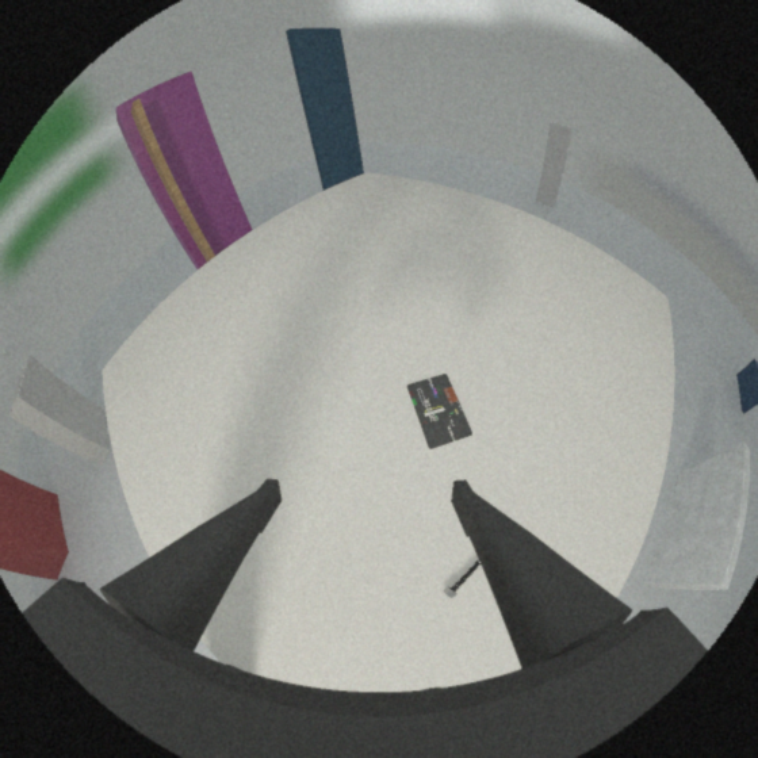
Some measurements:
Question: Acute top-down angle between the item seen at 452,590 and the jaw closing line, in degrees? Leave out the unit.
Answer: 45

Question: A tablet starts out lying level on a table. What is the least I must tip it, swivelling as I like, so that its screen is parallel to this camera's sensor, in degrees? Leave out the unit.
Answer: 30

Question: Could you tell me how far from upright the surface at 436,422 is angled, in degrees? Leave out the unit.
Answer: 90

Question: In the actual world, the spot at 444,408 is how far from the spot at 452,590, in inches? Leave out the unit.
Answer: 8

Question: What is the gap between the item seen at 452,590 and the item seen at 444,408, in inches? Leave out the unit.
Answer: 5

